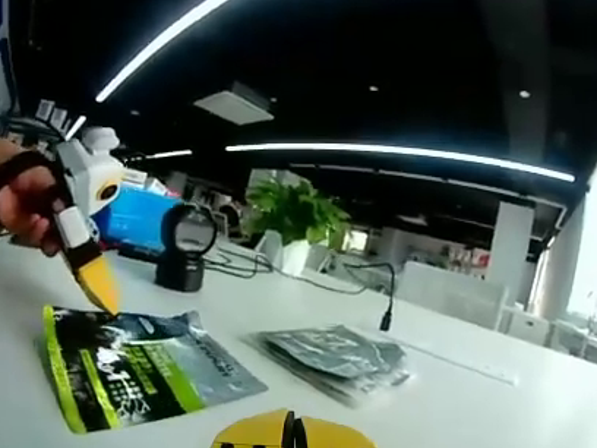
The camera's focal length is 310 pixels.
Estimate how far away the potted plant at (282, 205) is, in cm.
103.1
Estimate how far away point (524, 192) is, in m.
4.113
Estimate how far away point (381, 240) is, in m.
5.328
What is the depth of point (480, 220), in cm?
488.6
